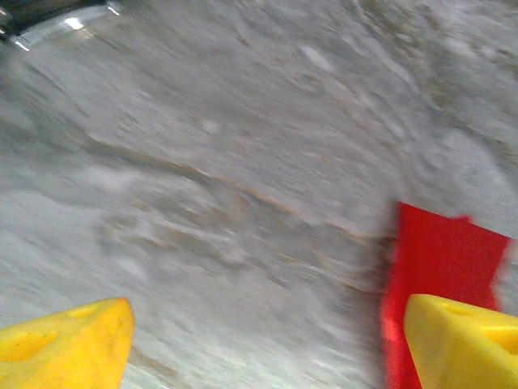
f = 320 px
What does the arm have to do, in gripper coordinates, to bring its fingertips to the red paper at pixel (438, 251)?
12.1cm to the right, 6.0cm down, 11.6cm forward
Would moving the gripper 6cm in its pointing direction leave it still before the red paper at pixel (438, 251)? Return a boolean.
true
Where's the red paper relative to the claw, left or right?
right
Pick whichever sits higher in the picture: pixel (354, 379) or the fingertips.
the fingertips
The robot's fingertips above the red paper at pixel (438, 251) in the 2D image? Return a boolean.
false
